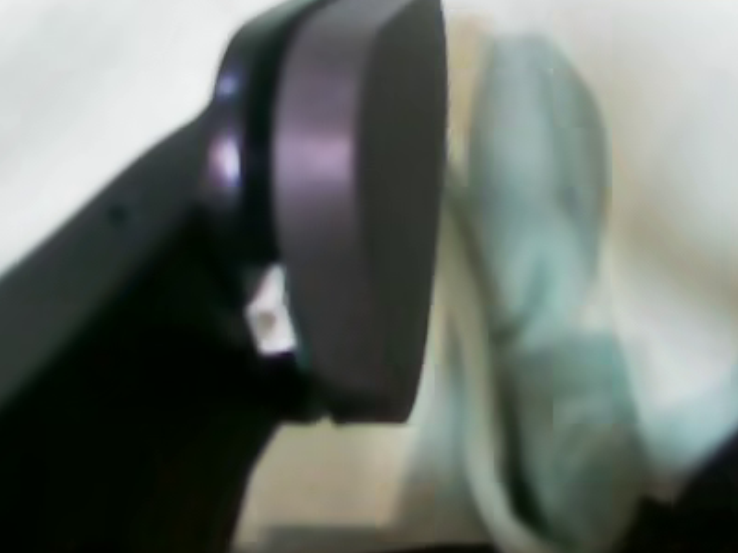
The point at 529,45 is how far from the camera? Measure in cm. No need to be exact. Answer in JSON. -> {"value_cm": 14}
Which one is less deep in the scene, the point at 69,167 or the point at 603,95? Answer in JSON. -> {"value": "point at 603,95"}
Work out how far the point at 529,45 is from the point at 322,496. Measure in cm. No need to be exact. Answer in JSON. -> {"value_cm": 8}
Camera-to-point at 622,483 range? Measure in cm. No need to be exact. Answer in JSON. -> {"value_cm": 16}
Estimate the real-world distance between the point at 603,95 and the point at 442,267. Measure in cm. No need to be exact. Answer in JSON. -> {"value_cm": 4}
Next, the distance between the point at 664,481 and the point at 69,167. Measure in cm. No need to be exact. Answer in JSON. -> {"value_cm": 10}
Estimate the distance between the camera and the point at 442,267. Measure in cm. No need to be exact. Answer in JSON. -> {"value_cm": 16}
